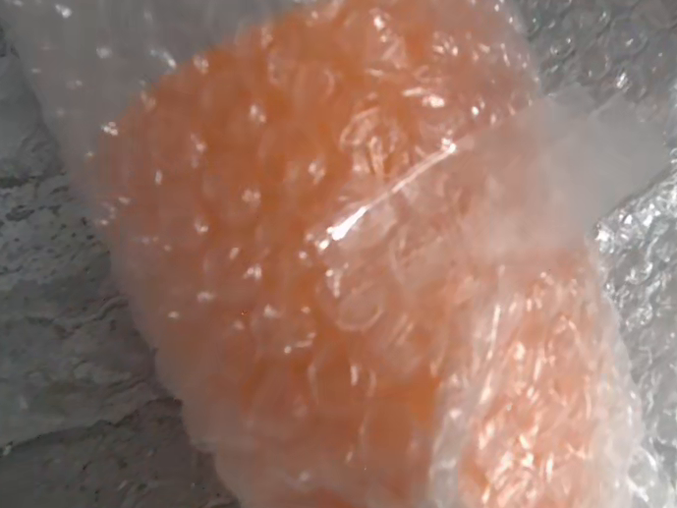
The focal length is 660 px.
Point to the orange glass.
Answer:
(346, 253)

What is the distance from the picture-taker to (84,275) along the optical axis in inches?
6.85

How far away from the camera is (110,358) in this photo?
172 millimetres

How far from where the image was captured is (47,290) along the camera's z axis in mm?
173

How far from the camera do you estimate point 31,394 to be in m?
0.169

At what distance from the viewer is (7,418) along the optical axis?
0.552 feet
